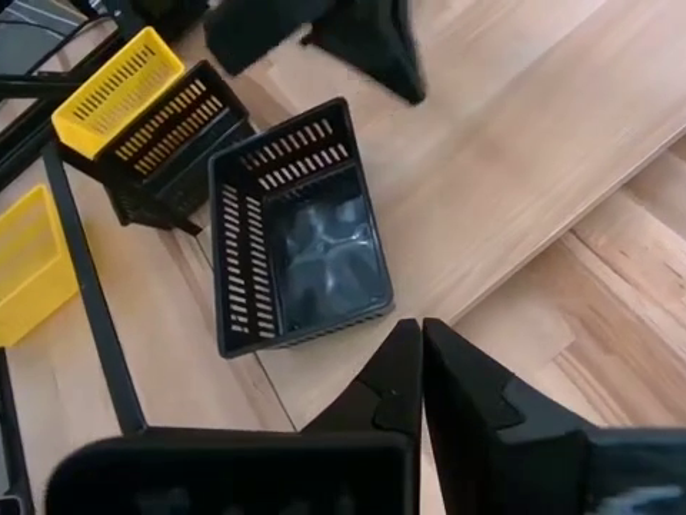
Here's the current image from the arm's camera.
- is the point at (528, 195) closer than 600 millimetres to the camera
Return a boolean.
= true
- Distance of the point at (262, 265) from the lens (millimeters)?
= 356
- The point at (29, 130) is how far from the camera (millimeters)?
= 657
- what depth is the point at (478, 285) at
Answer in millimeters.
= 291
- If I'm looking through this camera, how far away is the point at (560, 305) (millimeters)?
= 306
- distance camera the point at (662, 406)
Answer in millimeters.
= 261
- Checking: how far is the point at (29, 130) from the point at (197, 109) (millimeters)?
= 308
